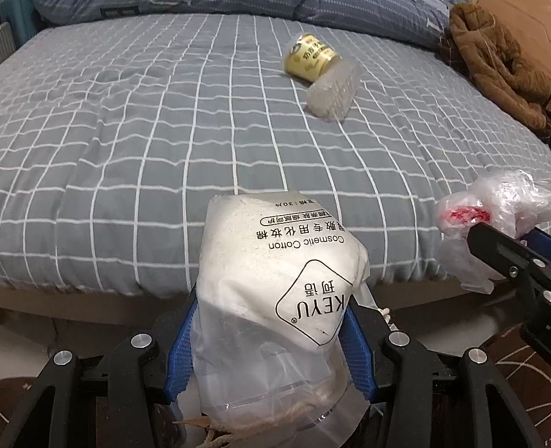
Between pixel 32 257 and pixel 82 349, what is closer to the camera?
pixel 32 257

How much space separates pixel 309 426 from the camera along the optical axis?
0.086 meters

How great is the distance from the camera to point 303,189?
0.889 ft

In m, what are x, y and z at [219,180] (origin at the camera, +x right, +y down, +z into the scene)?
(-0.053, -0.042, 0.264)

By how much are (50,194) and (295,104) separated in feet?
1.117

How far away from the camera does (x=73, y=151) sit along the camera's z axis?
260mm

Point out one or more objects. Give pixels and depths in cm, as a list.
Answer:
- white cosmetic cotton bag (280,286): 9.1 cm

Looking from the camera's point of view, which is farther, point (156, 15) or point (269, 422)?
point (156, 15)

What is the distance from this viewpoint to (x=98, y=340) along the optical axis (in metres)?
0.587

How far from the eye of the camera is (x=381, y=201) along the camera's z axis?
0.280 metres

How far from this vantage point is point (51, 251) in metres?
0.214

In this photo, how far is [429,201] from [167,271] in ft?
0.982

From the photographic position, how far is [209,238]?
0.349 ft

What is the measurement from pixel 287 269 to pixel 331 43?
77.7 cm

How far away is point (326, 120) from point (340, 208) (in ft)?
0.527

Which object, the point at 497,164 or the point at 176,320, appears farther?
the point at 497,164

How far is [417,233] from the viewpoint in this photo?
287mm

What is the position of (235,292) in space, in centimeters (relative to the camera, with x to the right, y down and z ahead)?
(-1.3, 2.3, 9.0)
